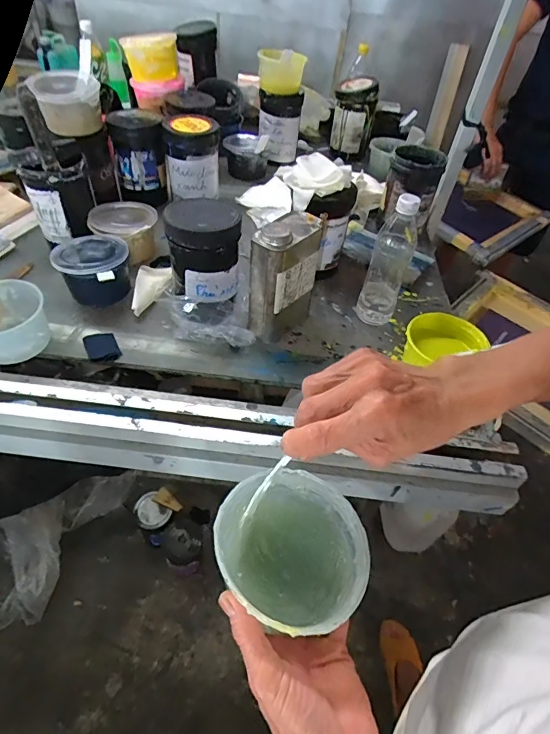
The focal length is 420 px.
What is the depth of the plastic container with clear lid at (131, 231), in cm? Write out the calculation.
Opposite edges: (87, 221), (157, 221)
Actual size ≈ 12.8 cm
Apparent size = 157 - 87 = 70 px
Distance = focal length · actual size / apparent size = 420 · 12.8 / 70 = 76.8 cm
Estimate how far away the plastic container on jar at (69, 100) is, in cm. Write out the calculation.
Opposite edges: (25, 84), (100, 84)
Actual size ≈ 13.3 cm
Apparent size = 100 - 25 = 75 px
Distance = focal length · actual size / apparent size = 420 · 13.3 / 75 = 74.5 cm
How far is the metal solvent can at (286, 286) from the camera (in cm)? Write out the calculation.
Opposite edges: (292, 213), (268, 343)
Actual size ≈ 19.8 cm
Apparent size = √((292 - 268)² + (343 - 213)²) = 132 px
Distance = focal length · actual size / apparent size = 420 · 19.8 / 132 = 63.0 cm
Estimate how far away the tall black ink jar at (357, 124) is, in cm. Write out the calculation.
Opposite edges: (360, 75), (350, 162)
Actual size ≈ 23.1 cm
Apparent size = √((360 - 350)² + (162 - 75)²) = 88 px
Distance = focal length · actual size / apparent size = 420 · 23.1 / 88 = 110.2 cm
